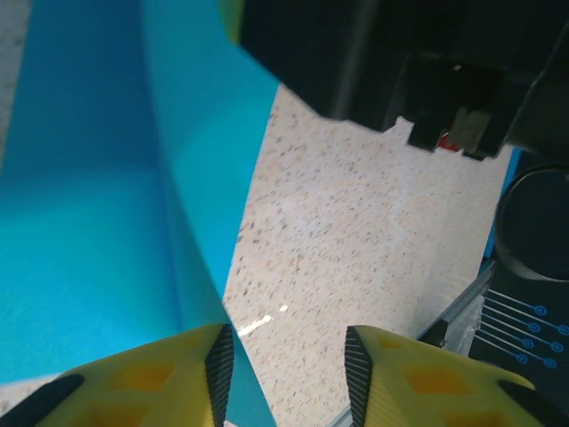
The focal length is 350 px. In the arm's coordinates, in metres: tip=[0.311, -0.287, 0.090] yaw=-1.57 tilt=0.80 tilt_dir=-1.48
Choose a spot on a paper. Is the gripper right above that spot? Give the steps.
Paper: pixel (89, 222)
Where the gripper would land: (155, 241)
Error right in the image ≈ -0.022 m
Error up in the image ≈ 0.017 m
Image right, in the arm's axes = (cos(yaw), sin(yaw)) = (cos(-1.57), sin(-1.57)) = (0.001, -1.000)
Image up, in the arm's axes = (-sin(yaw), cos(yaw)) = (1.000, 0.001)
Move = error right × image right + error up × image up = -0.022 × (0.001, -1.000) + 0.017 × (1.000, 0.001) = (0.017, 0.022) m
New position = tip + move = (0.311, -0.287) + (0.017, 0.022) = (0.328, -0.265) m
Length of the move = √(0.017² + 0.022²) = 0.028 m
Lined up (within 0.02 m)? 0.028 ≥ 0.02, so no
